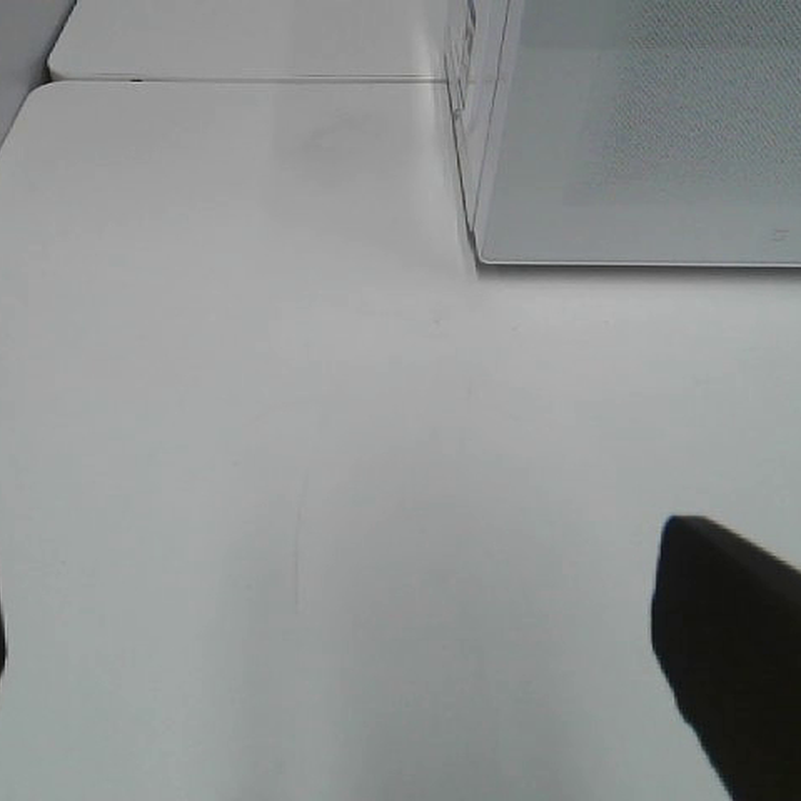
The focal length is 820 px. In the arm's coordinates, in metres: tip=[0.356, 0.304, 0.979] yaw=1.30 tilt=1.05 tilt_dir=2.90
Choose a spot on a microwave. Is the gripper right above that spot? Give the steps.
Microwave: at (656, 134)
Going straight down, the gripper lands: below the picture
Offset right in the picture ≈ 0.183 m
Offset up in the picture ≈ 0.332 m
Picture right, in the arm's axes = (cos(yaw), sin(yaw)) = (cos(1.30), sin(1.30)) = (0.267, 0.964)
Picture up, in the arm's axes = (-sin(yaw), cos(yaw)) = (-0.964, 0.267)
Move = offset right * picture right + offset up * picture up = 0.183 * (0.267, 0.964) + 0.332 * (-0.964, 0.267) = (-0.271, 0.265) m
Goal = tip + move = (0.356, 0.304) + (-0.271, 0.265) = (0.085, 0.569) m
Length of the move = sqrt((-0.271)^2 + 0.265^2) = 0.379 m
Lined up (within 0.02 m)? 0.379 >= 0.02, so no
